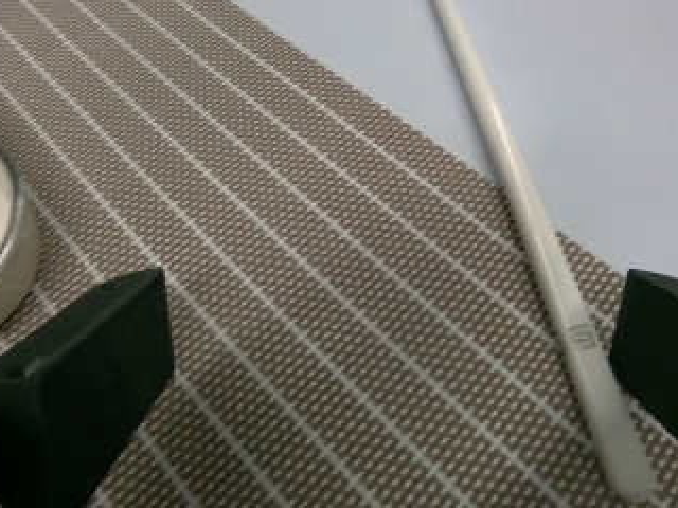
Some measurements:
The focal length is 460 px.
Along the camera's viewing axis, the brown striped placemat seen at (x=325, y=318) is 108 millimetres out.
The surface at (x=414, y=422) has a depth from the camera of 96 millimetres.
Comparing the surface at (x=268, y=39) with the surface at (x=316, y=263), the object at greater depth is the surface at (x=268, y=39).
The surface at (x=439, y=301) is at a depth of 107 millimetres.
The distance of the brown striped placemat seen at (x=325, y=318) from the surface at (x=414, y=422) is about 30 millimetres.
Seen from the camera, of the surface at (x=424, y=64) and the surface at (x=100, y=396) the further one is the surface at (x=424, y=64).
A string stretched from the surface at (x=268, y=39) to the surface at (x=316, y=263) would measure 84 millimetres.
